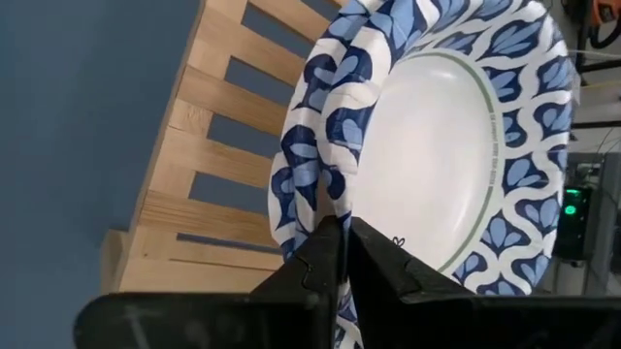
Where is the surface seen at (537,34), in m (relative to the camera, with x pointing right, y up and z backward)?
(0.111, 0.071, -0.154)

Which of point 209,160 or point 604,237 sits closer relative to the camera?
point 209,160

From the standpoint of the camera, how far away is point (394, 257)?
7.4cm

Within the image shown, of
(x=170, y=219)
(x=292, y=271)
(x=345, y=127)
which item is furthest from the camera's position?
(x=170, y=219)

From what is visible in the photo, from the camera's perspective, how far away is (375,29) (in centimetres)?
10.4

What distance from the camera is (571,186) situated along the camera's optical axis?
2498mm

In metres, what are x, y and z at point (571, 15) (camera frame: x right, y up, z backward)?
(2.183, 1.370, -2.636)

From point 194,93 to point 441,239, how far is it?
0.150m

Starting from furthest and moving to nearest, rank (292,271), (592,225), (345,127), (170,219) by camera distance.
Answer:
(592,225) > (170,219) > (345,127) > (292,271)

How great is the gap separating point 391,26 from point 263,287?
0.302 ft

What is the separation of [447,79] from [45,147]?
289 millimetres

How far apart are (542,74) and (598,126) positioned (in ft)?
12.282

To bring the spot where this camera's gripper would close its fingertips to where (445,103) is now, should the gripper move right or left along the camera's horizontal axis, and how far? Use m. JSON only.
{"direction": "right", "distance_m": 0.061}

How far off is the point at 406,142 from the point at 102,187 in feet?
0.816

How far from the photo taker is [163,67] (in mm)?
286

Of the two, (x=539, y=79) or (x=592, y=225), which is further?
(x=592, y=225)

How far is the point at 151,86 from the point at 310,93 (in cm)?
22.6

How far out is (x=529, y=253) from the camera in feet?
0.555

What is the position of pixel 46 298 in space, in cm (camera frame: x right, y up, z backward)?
(-21.0, -9.6, -24.6)

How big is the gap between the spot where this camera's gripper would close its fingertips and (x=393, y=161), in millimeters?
63

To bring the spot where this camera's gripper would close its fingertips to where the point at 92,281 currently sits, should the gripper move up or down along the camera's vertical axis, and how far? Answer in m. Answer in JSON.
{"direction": "down", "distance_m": 0.070}

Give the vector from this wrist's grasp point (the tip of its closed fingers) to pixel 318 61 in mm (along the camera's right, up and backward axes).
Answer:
(-8, 61, -5)

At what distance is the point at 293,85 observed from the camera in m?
0.164

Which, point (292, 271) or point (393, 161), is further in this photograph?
point (393, 161)

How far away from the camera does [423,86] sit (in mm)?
159

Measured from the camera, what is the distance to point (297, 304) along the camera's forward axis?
0.035m

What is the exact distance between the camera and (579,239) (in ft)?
7.575
